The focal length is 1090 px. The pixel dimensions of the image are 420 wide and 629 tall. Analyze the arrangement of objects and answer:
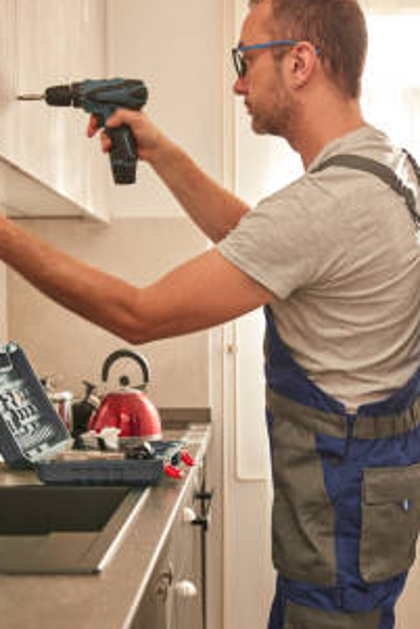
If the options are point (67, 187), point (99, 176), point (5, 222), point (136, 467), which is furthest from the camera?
point (99, 176)

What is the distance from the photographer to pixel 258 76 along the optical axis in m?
2.05

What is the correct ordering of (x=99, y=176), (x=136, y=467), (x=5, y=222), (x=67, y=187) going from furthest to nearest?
(x=99, y=176) → (x=67, y=187) → (x=136, y=467) → (x=5, y=222)

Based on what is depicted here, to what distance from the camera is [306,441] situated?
1859 millimetres

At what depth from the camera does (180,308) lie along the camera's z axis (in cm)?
171

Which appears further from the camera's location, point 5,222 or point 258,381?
point 258,381

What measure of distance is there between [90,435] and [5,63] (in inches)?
32.2

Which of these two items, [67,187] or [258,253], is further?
[67,187]

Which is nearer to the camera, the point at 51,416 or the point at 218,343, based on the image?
the point at 51,416

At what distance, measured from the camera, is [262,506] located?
3539 mm

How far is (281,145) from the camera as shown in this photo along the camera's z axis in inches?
137

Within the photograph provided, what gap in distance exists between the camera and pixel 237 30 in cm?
353

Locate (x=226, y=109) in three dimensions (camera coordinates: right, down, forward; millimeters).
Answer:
(54, -656, 3568)

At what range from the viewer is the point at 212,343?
3.57 meters

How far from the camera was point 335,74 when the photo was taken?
202 cm

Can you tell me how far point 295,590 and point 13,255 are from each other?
0.75 metres

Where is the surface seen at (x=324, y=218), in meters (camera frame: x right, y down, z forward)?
(0.18, -0.15, 1.75)

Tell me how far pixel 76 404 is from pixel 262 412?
752 mm

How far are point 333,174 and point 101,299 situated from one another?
1.40 feet

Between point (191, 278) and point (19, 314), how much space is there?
6.33 ft

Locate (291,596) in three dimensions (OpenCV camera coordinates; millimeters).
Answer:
(142, 491, 1872)

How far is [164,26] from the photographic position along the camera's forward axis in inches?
142

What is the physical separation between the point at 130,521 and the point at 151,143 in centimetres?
83
